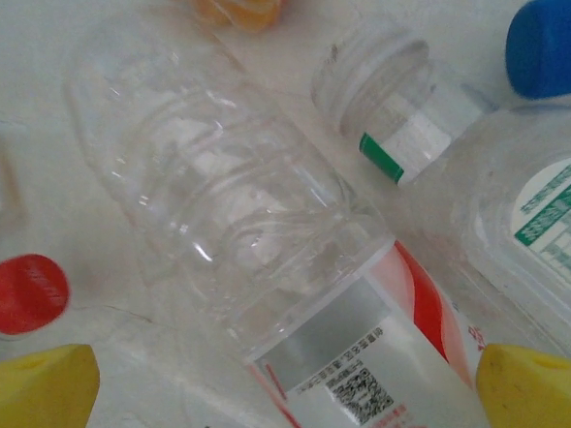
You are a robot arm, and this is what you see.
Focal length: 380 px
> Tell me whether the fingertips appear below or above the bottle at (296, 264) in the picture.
below
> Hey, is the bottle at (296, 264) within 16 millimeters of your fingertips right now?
no
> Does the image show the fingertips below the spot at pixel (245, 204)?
yes
